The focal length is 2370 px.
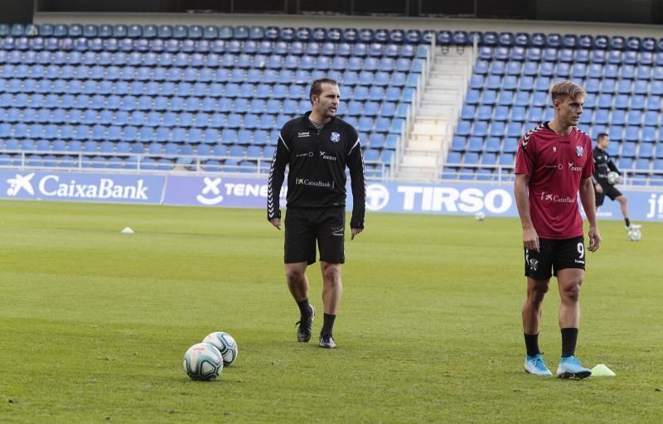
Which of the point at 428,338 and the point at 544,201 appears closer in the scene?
the point at 544,201

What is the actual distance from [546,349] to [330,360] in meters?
2.47

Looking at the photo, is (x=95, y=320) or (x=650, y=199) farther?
(x=650, y=199)

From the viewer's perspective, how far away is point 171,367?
53.8 feet

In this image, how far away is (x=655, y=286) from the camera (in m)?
30.6

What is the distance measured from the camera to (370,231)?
53406mm

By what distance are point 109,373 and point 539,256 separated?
120 inches

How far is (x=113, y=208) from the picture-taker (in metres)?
71.2

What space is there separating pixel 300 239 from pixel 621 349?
9.18 ft

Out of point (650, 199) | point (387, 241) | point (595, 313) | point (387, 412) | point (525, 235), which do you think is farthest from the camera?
point (650, 199)

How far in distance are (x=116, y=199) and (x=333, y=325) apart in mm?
59755

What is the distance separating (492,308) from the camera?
82.6 feet

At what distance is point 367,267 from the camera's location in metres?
35.0

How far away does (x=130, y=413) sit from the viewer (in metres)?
13.0

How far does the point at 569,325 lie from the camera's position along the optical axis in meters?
16.3

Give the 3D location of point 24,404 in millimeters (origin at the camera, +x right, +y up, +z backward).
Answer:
(-1722, -1081, -13266)

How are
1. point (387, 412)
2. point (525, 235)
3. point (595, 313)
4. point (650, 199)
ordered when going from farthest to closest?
point (650, 199), point (595, 313), point (525, 235), point (387, 412)

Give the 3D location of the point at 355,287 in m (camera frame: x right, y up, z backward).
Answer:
(0.29, -0.94, -29.27)

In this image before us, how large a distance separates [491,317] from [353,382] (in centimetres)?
814

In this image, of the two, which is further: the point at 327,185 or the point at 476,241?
the point at 476,241

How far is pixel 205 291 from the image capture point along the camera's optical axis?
27.1 meters

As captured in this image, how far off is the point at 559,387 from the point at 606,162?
36928mm

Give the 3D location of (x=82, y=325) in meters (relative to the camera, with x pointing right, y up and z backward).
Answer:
(-2.18, -0.99, -20.72)
